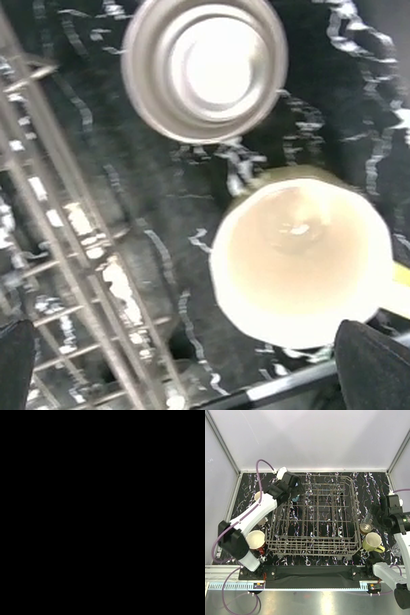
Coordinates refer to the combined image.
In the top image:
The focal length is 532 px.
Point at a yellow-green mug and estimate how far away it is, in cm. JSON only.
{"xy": [299, 267], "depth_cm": 32.5}
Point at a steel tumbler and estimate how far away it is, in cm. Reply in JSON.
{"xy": [205, 57], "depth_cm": 32.9}
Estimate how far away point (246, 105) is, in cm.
33.2
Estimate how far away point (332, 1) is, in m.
0.31
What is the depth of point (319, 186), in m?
0.24
